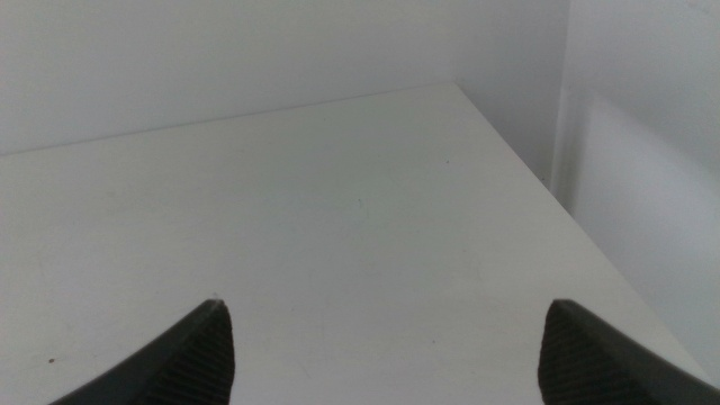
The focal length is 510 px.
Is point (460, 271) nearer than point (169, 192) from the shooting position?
Yes

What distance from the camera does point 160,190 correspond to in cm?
49.5

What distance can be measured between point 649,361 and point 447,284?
26.2cm

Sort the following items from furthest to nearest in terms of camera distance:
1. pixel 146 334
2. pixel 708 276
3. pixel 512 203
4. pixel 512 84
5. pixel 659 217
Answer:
1. pixel 512 84
2. pixel 659 217
3. pixel 708 276
4. pixel 512 203
5. pixel 146 334

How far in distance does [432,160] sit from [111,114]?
383mm

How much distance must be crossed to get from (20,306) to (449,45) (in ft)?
1.691

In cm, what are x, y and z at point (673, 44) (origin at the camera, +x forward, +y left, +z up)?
(45.9, -28.9, 14.5)

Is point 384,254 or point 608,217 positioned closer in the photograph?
point 384,254

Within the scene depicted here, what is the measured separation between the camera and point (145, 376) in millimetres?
82

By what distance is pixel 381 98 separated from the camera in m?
0.630

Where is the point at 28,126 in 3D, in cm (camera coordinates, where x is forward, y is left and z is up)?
(59.5, 37.7, 9.2)

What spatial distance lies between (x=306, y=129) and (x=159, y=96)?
0.597ft

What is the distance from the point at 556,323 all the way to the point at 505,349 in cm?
20.2

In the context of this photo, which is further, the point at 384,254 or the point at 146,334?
the point at 384,254

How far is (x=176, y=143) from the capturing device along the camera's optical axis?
582 mm

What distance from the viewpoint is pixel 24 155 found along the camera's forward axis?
0.594 meters

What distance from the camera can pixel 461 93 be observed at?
2.021 ft

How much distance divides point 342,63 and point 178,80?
19.3cm

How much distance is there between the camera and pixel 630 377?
0.083m

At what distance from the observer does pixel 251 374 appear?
30.1cm

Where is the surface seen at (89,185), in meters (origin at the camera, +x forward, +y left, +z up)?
(0.518, 0.267, 0.020)

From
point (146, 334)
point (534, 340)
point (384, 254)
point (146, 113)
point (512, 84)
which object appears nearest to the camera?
point (534, 340)

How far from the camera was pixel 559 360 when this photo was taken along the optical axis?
4.27 inches
